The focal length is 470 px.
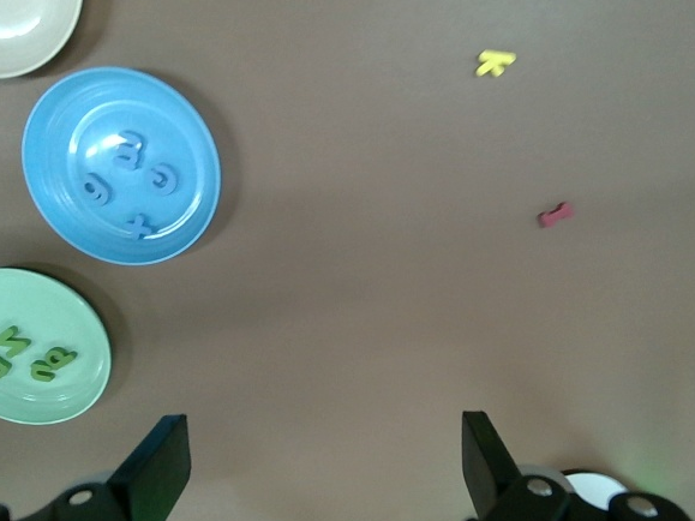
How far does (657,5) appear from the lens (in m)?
0.435

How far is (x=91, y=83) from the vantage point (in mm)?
456

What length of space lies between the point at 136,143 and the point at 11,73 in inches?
4.94

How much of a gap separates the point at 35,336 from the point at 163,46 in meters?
0.370

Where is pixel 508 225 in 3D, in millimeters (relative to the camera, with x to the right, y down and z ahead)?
(177, -39, 507)

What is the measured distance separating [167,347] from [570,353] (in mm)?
488

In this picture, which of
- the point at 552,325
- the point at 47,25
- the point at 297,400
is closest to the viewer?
the point at 47,25

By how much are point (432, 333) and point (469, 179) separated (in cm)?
18.5

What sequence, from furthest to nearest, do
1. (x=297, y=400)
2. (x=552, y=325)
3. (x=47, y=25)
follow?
(x=297, y=400) > (x=552, y=325) > (x=47, y=25)

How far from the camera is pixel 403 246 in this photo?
51.8 cm

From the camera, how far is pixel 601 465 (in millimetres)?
608

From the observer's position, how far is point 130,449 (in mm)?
615

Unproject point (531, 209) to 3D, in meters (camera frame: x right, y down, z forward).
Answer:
(0.200, -0.056, 0.501)

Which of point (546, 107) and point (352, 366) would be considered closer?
point (546, 107)

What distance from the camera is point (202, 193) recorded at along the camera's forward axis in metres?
0.493

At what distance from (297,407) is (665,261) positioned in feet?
1.537

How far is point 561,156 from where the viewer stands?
48.3 centimetres

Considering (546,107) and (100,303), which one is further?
(100,303)

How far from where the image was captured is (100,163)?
491mm

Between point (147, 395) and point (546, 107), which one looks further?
point (147, 395)

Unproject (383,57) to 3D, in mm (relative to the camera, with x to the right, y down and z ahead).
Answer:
(36, -202, 456)

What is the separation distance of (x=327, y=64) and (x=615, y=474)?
631mm

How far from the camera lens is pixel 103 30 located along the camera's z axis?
454 mm
